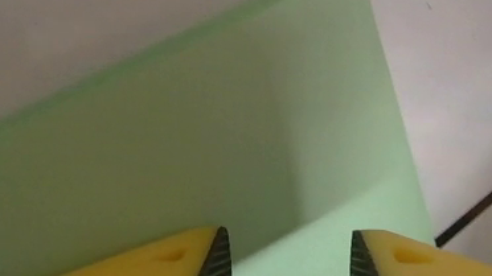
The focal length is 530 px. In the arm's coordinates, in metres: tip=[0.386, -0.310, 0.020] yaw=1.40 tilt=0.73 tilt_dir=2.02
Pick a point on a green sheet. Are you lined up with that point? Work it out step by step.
Green sheet: pixel (254, 124)
Spot straight below the gripper: (259, 234)
Error right in the picture ≈ -0.001 m
Error up in the picture ≈ 0.022 m
Picture right, in the arm's axes = (cos(yaw), sin(yaw)) = (cos(1.40), sin(1.40)) = (0.170, 0.985)
Picture up, in the arm's axes = (-sin(yaw), cos(yaw)) = (-0.985, 0.170)
Move = error right × picture right + error up × picture up = -0.001 × (0.170, 0.985) + 0.022 × (-0.985, 0.170) = (-0.022, 0.003) m
New position = tip + move = (0.386, -0.310) + (-0.022, 0.003) = (0.364, -0.307) m
Distance to move = √((-0.022)² + 0.003²) = 0.022 m
Lined up (within 0.02 m)? 0.022 ≥ 0.02, so no
